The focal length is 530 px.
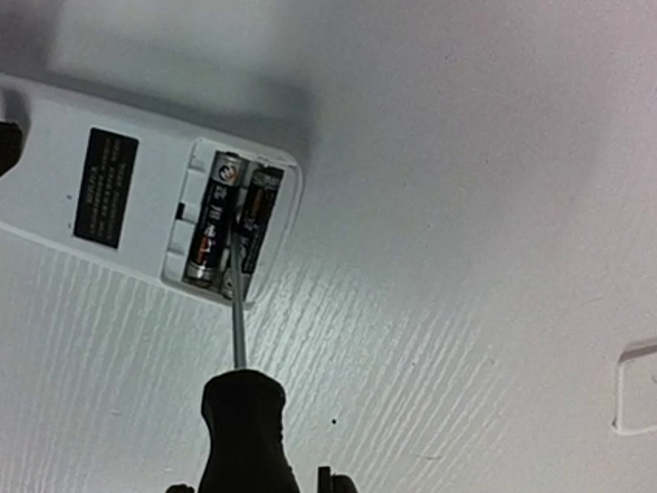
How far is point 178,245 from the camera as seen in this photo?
16.2 centimetres

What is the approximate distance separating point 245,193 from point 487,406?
119 mm

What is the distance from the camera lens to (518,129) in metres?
0.17

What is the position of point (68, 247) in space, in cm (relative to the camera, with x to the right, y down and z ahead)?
(-8.6, 0.0, 16.2)

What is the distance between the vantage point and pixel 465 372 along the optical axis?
0.615 ft

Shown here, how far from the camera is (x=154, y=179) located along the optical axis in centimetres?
15.6

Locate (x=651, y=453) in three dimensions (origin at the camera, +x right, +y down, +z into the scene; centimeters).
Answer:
(14.5, 8.9, 19.5)

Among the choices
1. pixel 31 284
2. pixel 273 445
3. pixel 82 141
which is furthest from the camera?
pixel 31 284

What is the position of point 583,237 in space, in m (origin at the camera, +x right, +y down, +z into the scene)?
(0.090, -0.003, 0.173)

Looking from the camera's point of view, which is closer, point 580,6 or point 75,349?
point 580,6

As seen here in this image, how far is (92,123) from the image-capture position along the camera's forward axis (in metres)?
0.15

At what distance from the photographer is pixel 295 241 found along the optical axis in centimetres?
17.7

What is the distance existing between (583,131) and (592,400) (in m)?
0.10

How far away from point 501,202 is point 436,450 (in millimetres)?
98

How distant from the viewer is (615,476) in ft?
0.65

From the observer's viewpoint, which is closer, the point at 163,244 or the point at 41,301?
the point at 163,244

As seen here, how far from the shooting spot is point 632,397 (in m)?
0.18

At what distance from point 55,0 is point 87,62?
0.03 m

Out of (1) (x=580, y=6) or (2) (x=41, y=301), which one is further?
(2) (x=41, y=301)

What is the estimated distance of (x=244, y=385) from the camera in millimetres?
104

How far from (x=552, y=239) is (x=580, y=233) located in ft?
0.04

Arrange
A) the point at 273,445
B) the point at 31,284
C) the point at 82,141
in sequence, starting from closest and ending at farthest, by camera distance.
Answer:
the point at 273,445
the point at 82,141
the point at 31,284

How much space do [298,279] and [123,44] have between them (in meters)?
0.10
